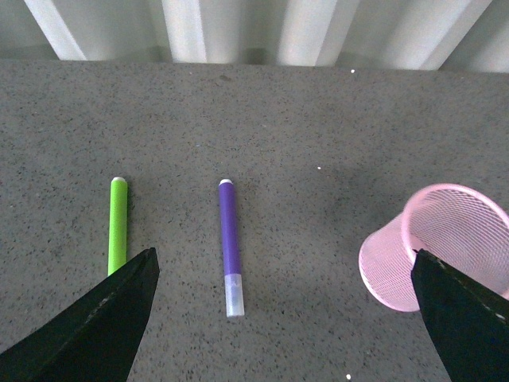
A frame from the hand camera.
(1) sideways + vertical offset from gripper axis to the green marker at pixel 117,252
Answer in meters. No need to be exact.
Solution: 0.13 m left; 0.12 m down
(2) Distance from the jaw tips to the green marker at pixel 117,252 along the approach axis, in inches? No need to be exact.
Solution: around 6 in
